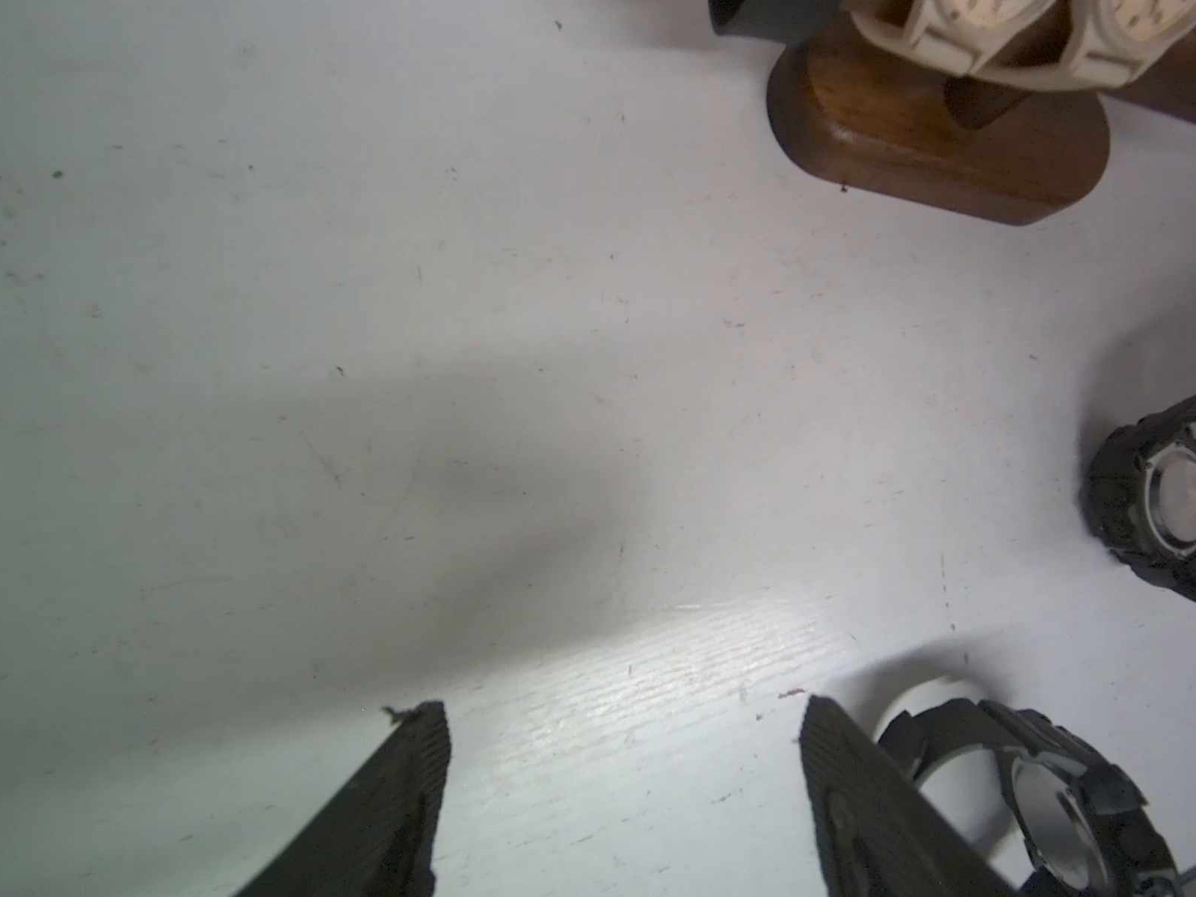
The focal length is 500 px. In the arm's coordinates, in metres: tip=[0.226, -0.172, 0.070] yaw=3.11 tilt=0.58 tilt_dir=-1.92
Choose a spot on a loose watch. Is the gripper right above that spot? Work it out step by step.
Loose watch: pixel (1045, 801)
Going straight down, the gripper lands at: (588, 632)
Gap right in the image ≈ 0.144 m
Gap up in the image ≈ -0.051 m
Image right, in the arm's axes = (cos(yaw), sin(yaw)) = (cos(3.11), sin(3.11)) = (-1.000, 0.032)
Image up, in the arm's axes = (-sin(yaw), cos(yaw)) = (-0.032, -1.000)
Move = gap right * image right + gap up * image up = 0.144 * (-1.000, 0.032) + (-0.051) * (-0.032, -1.000) = (-0.142, 0.056) m
Target = tip + move = (0.226, -0.172) + (-0.142, 0.056) = (0.084, -0.116) m
Distance to move = sqrt((-0.142)^2 + 0.056^2) = 0.153 m
Lined up (within 0.02 m)? 0.153 >= 0.02, so no
